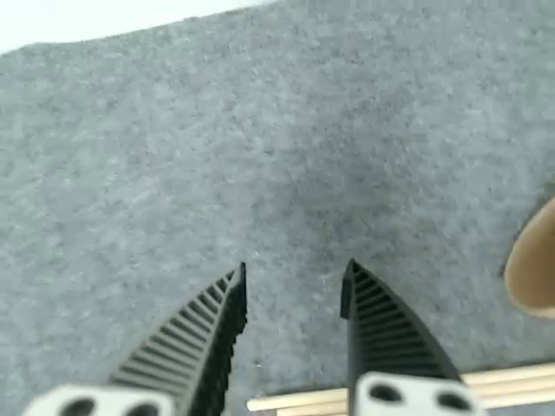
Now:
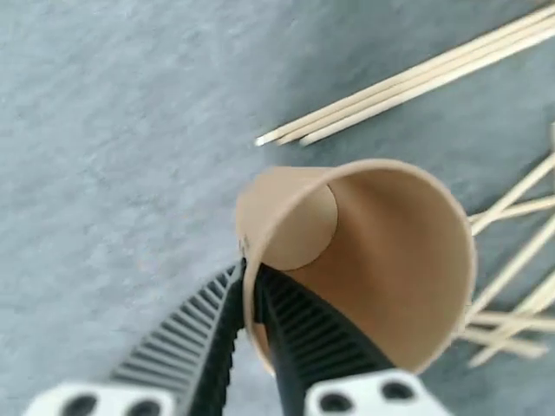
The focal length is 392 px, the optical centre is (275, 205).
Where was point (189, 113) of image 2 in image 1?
hidden
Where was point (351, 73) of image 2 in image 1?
hidden
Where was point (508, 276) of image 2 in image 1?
out of view
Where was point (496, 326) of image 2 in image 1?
out of view
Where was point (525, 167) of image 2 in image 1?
out of view
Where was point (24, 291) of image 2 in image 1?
out of view
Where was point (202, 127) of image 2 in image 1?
hidden
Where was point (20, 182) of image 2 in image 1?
out of view
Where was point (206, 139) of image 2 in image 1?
hidden
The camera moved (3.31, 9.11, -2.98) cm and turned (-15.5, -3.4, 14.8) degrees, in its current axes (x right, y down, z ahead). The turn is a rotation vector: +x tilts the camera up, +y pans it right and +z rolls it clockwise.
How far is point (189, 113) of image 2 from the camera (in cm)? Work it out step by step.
In image 1: hidden, so can't triangulate
Estimated depth ≈ 26.0 cm
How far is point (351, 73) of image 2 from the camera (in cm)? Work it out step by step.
In image 1: hidden, so can't triangulate
Estimated depth ≈ 24.2 cm
